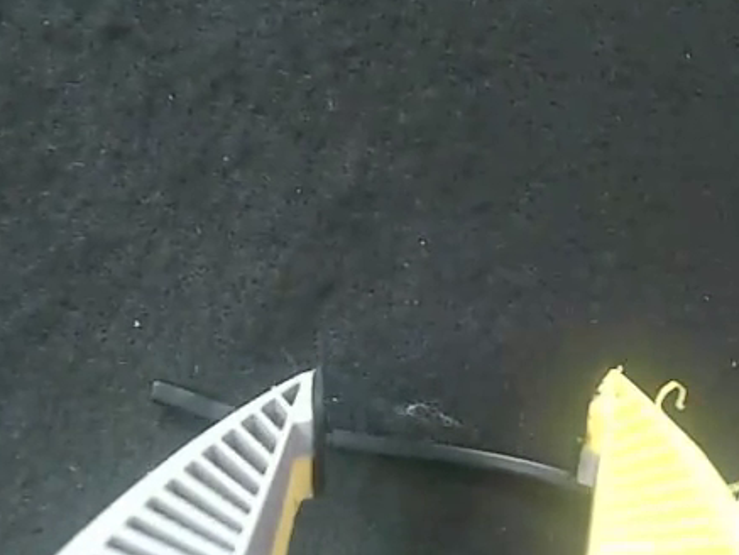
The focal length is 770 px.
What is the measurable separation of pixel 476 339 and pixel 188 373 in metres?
0.071

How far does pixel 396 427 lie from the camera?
182 mm

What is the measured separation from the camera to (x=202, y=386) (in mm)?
181

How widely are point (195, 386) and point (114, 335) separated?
0.075ft

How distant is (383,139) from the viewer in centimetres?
21.3

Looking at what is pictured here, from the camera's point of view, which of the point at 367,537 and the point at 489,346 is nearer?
the point at 367,537

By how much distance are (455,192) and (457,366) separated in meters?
0.049

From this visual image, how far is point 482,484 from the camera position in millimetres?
179

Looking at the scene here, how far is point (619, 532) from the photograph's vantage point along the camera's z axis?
9.3 cm

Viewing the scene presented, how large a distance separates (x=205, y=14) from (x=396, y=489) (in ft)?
0.462

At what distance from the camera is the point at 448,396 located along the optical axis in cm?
18.6

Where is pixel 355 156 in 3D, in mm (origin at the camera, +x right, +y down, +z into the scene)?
(-4, -33, 210)

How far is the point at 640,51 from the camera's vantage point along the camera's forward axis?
0.239 metres

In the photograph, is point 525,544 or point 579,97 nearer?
point 525,544

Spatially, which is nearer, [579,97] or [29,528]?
[29,528]

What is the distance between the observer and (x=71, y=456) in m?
0.172

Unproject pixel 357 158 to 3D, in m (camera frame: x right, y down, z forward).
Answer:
(-0.003, -0.032, 0.210)

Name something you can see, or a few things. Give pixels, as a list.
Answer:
- thin black cord [445, 454]
